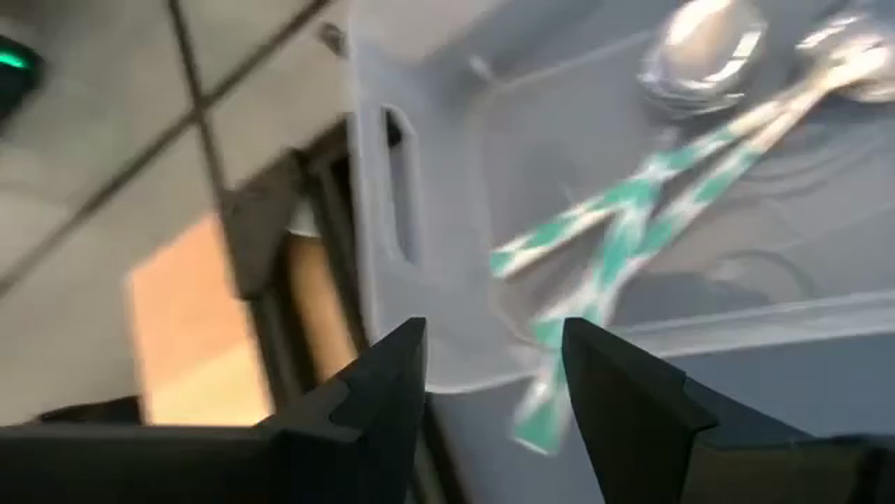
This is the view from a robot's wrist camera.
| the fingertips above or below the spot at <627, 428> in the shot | above |
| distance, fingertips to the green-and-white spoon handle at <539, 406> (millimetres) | 88 |
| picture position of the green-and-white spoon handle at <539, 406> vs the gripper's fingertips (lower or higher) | lower |
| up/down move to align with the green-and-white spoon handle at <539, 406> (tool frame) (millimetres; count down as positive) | 64 |
